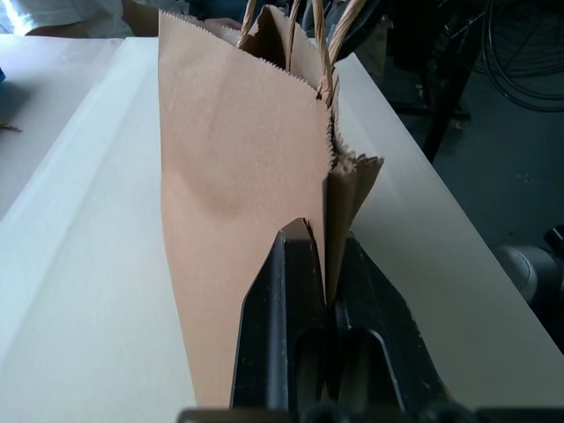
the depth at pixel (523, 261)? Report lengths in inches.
about 16 inches
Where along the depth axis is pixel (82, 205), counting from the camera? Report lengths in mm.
about 275 millimeters
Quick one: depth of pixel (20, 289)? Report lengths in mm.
about 220 millimeters
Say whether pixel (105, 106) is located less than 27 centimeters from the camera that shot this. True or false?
false
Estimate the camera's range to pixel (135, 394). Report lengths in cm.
about 18 centimeters
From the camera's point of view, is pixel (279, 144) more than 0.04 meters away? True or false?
true
